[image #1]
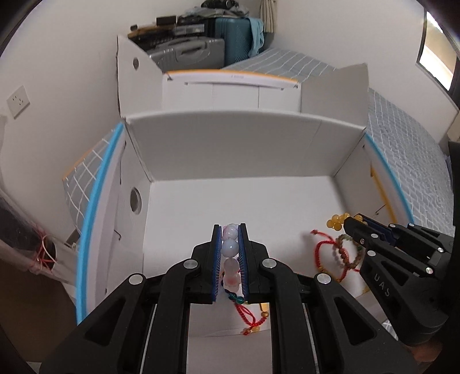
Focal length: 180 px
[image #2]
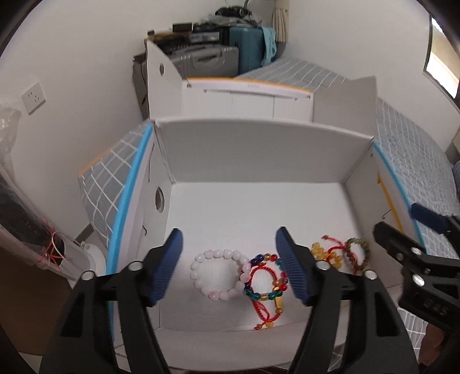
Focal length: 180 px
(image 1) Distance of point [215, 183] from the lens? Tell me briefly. Estimated at 269 millimeters.
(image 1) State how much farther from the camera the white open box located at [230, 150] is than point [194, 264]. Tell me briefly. Depth difference is 150 millimeters.
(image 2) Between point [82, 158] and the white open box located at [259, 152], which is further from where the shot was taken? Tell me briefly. That's point [82, 158].
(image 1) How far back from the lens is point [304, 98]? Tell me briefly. The camera is 377 millimeters from point [304, 98].
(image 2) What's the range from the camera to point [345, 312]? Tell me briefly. 167 millimeters or so.
